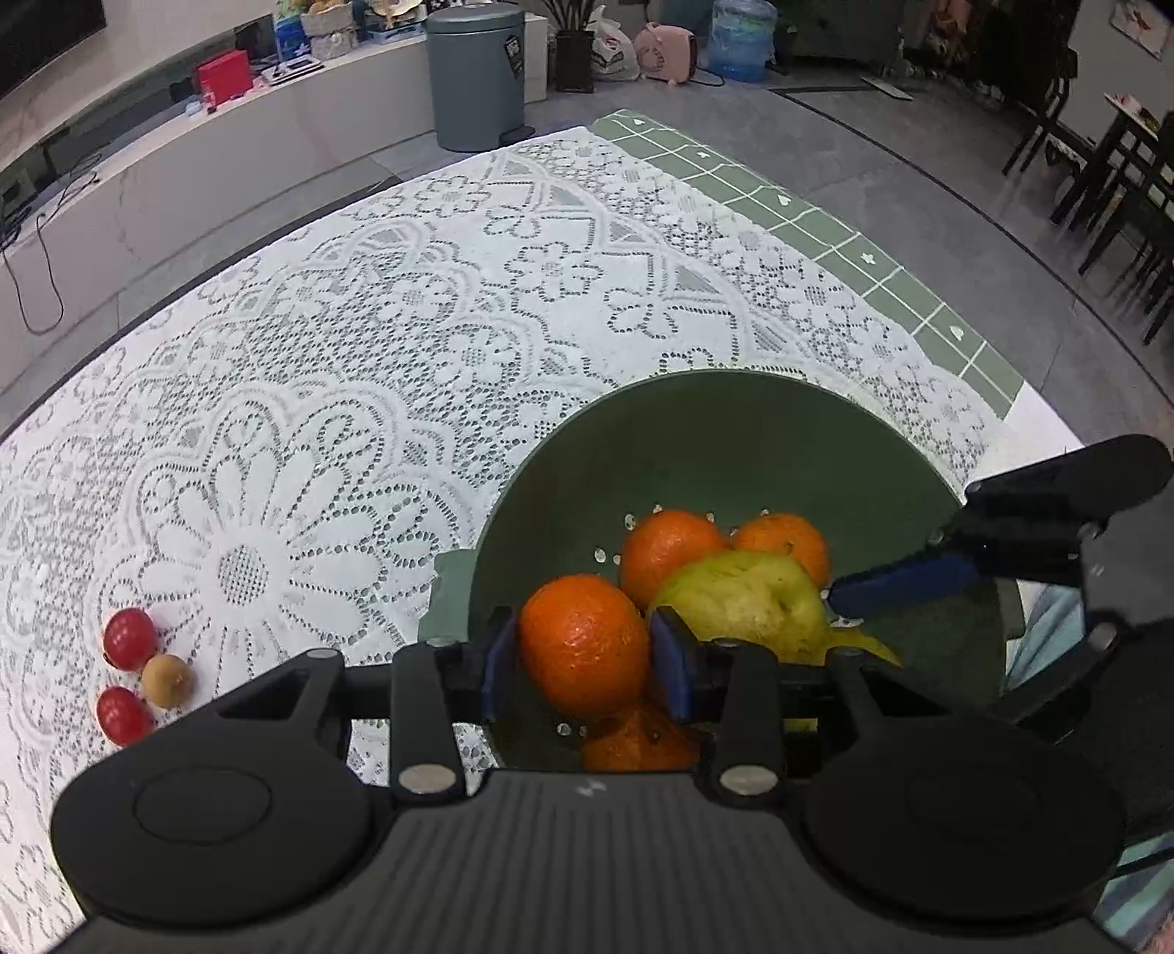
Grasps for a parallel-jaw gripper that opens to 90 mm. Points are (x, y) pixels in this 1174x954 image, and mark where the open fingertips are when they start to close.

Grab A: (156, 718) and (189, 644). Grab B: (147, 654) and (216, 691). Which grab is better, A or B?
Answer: A

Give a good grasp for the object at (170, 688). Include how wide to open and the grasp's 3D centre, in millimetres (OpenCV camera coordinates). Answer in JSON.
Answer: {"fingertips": [[159, 717], [193, 653]], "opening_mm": 41, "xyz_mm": [-206, 98, 202]}

